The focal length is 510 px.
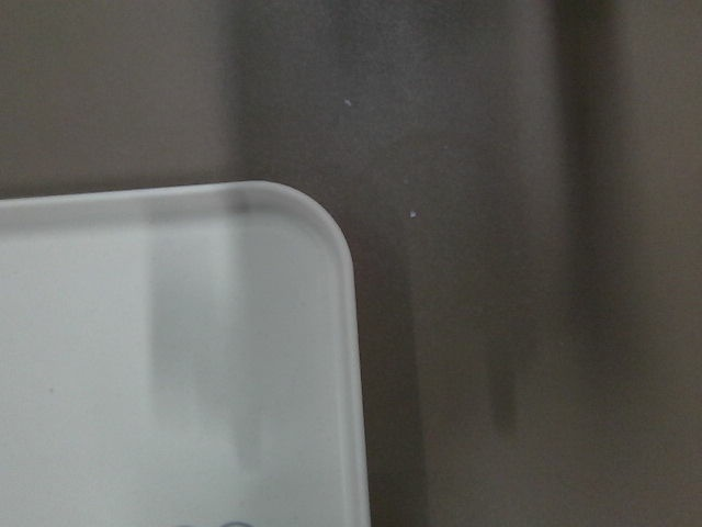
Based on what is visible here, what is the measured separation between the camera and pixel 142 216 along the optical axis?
8.01 inches

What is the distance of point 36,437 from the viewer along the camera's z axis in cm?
20.1

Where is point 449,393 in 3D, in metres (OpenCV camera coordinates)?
(0.038, 0.051, 0.197)

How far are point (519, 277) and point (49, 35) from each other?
21.6 cm

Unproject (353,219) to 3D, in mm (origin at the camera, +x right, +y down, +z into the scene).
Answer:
(1, -17, 202)

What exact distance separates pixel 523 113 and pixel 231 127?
117 millimetres

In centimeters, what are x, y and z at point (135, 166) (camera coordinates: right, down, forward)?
(-8.8, -3.9, 20.6)

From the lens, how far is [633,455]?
0.194 m

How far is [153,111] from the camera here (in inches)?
8.14

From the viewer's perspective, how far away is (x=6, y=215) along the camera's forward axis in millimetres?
204

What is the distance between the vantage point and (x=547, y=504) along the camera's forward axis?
0.194 meters

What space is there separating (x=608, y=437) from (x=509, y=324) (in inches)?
2.25

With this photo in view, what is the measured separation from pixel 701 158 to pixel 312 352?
171 mm

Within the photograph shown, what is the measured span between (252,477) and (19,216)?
141mm

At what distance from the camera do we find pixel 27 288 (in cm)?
20.4

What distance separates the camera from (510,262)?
19.9 centimetres

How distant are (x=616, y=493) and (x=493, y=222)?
0.375 feet

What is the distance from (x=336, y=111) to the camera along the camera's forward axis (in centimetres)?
20.4
